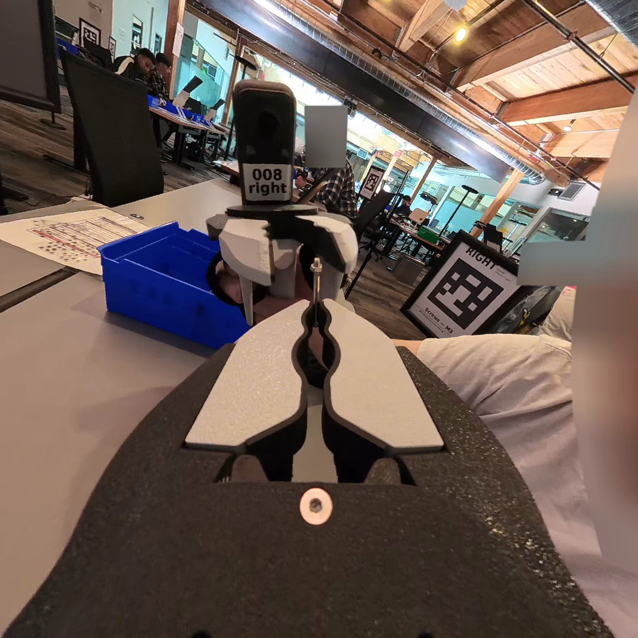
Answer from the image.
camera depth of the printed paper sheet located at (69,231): 525 mm
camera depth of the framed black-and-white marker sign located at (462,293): 782 mm
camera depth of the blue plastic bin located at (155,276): 366 mm
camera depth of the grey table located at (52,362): 309 mm
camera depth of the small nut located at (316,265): 139 mm
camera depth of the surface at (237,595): 39 mm
